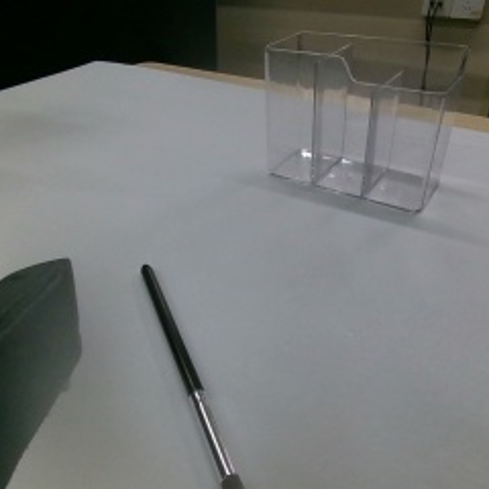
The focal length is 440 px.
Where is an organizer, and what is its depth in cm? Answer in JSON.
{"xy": [361, 90], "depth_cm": 28.8}
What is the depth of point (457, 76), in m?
0.28
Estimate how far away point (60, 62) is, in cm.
111.9
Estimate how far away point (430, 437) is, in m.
0.18
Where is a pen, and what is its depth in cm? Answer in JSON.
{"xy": [212, 432], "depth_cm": 18.4}
